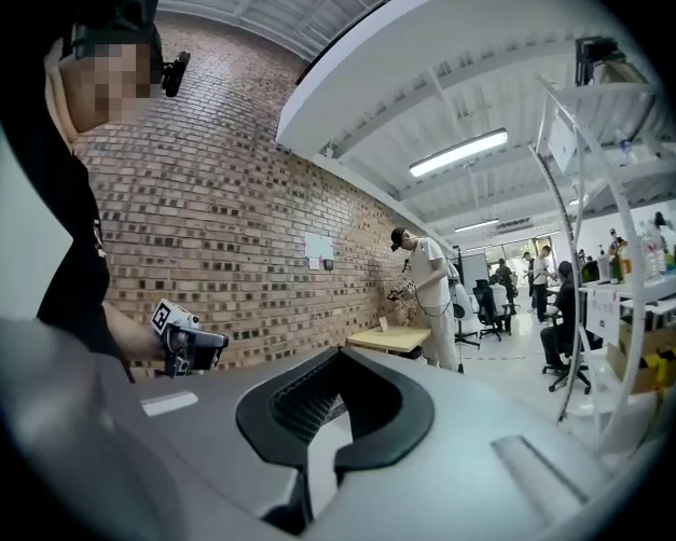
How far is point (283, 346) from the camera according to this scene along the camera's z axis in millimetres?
1038

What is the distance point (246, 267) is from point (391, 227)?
206.0cm

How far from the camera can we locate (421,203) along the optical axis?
3.051 m

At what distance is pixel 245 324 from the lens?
90.2cm

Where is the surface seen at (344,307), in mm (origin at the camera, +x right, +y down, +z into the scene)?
(59, 340, 1465)

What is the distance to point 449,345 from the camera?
3.974 ft

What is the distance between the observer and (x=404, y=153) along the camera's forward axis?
71.12 inches

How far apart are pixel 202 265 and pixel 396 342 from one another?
55.24 inches

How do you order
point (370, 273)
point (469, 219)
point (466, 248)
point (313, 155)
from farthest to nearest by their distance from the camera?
point (466, 248)
point (469, 219)
point (370, 273)
point (313, 155)

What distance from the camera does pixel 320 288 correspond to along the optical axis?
1327mm

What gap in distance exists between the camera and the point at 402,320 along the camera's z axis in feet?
7.110

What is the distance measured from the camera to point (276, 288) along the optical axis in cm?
107.7

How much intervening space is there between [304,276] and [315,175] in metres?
1.009

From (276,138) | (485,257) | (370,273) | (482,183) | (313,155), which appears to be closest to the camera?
(276,138)

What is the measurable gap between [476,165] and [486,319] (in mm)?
2577

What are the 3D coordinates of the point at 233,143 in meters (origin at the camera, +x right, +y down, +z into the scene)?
(-0.807, -0.970, 0.937)

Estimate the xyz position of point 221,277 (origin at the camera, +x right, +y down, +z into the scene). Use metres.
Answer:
(-0.691, 0.043, 0.853)

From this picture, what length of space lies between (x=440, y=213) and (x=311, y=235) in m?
3.475

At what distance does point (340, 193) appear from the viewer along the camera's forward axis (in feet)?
5.461

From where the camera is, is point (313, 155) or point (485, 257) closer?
point (313, 155)

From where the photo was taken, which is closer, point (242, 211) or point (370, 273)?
point (242, 211)

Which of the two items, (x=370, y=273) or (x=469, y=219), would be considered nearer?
(x=370, y=273)

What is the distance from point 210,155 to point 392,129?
71.44 inches
